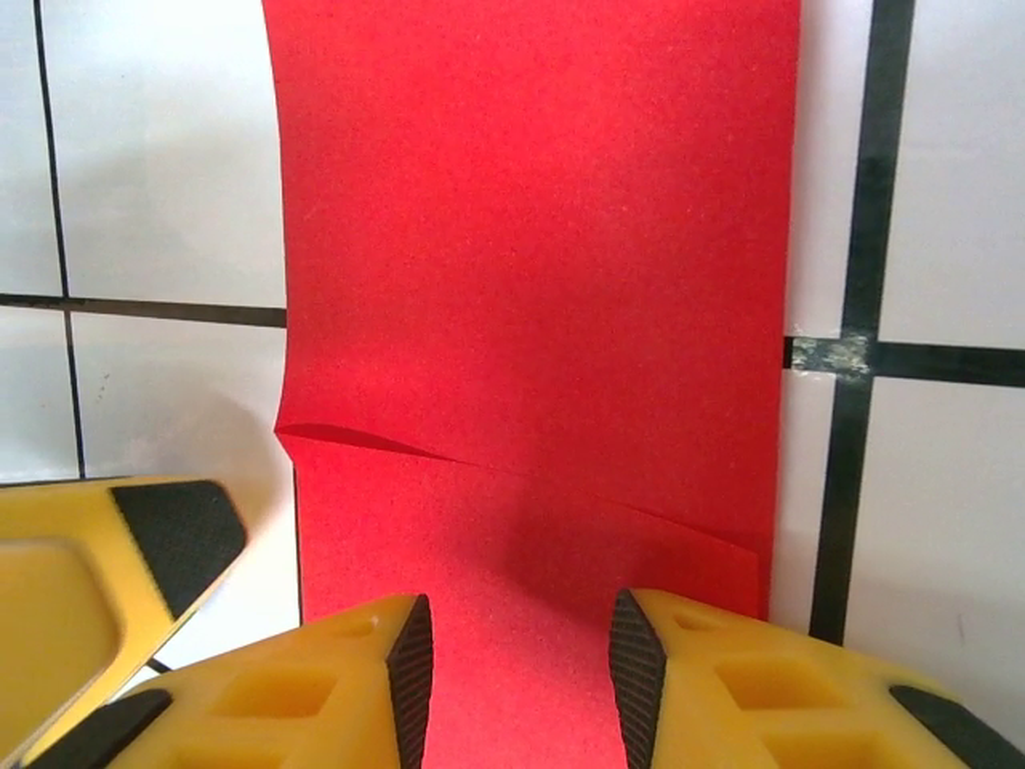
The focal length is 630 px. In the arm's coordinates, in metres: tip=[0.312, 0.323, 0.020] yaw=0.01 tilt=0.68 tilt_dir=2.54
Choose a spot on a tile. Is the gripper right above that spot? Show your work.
Tile: pixel (165, 119)
Going straight down, the gripper lands at: (551, 606)
Gap right in the image ≈ -0.097 m
Gap up in the image ≈ 0.092 m
Image right, in the arm's axes = (cos(yaw), sin(yaw)) = (cos(0.01), sin(0.01)) = (1.000, 0.010)
Image up, in the arm's axes = (-sin(yaw), cos(yaw)) = (-0.010, 1.000)
Move = gap right * image right + gap up * image up = -0.097 * (1.000, 0.010) + 0.092 * (-0.010, 1.000) = (-0.098, 0.091) m
New position = tip + move = (0.312, 0.323) + (-0.098, 0.091) = (0.214, 0.414) m
Distance to move = sqrt((-0.098)^2 + 0.091^2) = 0.134 m
Lined up (within 0.02 m)? 0.134 >= 0.02, so no
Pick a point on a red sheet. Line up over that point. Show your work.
Red sheet: pixel (538, 191)
Going straight down, the gripper lands at: (551, 606)
Gap right in the image ≈ 0.000 m
Gap up in the image ≈ 0.063 m
Image right, in the arm's axes = (cos(yaw), sin(yaw)) = (cos(0.01), sin(0.01)) = (1.000, 0.010)
Image up, in the arm's axes = (-sin(yaw), cos(yaw)) = (-0.010, 1.000)
Move = gap right * image right + gap up * image up = 0.000 * (1.000, 0.010) + 0.063 * (-0.010, 1.000) = (-0.001, 0.063) m
New position = tip + move = (0.312, 0.323) + (-0.001, 0.063) = (0.311, 0.386) m
Distance to move = sqrt((-0.001)^2 + 0.063^2) = 0.063 m
Lined up before moving (within 0.02 m)? 0.063 >= 0.02, so no
